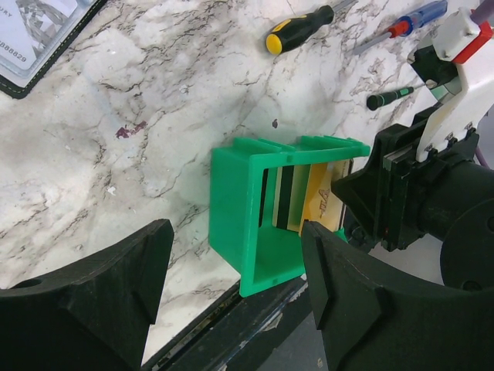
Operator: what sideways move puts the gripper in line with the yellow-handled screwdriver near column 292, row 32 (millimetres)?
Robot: right 45 mm
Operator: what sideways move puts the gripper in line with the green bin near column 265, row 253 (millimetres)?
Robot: right 22 mm
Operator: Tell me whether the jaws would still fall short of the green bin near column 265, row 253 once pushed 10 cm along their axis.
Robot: no
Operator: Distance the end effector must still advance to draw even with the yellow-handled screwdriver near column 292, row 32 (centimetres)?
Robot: roughly 19.8 cm
